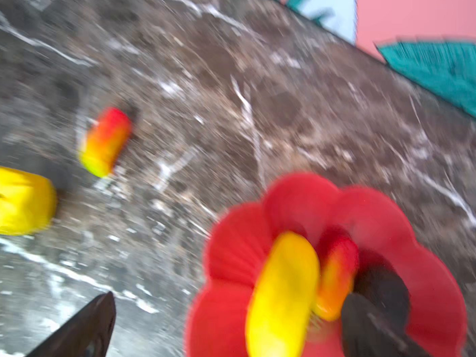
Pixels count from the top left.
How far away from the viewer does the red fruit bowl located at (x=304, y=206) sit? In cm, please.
The red fruit bowl located at (x=304, y=206) sits about 25.7 cm away.
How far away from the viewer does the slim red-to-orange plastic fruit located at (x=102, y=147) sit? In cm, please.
The slim red-to-orange plastic fruit located at (x=102, y=147) sits about 26.3 cm away.
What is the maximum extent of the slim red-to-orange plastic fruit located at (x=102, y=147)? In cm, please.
7.8 cm, roughly.
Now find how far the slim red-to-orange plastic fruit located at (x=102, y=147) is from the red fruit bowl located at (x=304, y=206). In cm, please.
That's roughly 24.0 cm.
